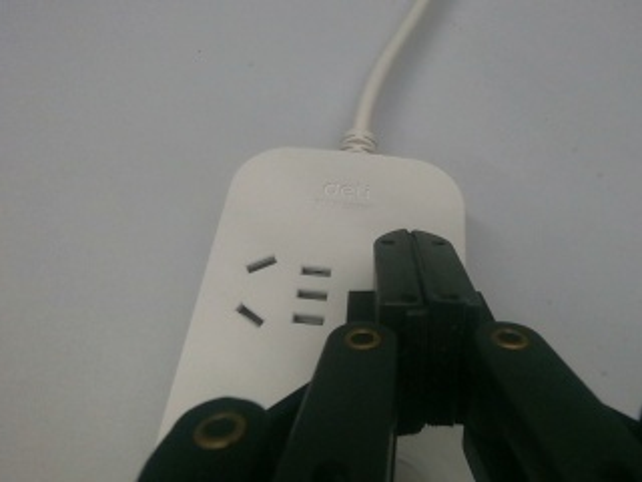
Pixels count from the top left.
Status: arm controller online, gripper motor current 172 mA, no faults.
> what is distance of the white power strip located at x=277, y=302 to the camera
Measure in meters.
About 0.119 meters.
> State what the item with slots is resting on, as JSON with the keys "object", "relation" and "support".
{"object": "power strip", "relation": "on", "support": "flat pale surface"}
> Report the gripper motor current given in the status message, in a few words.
172 mA
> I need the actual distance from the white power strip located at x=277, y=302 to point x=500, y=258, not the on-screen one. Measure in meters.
About 0.084 meters.
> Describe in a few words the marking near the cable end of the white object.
embossed "deli" logo
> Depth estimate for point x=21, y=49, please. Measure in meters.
About 0.208 meters.
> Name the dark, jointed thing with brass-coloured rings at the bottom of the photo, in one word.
gripper
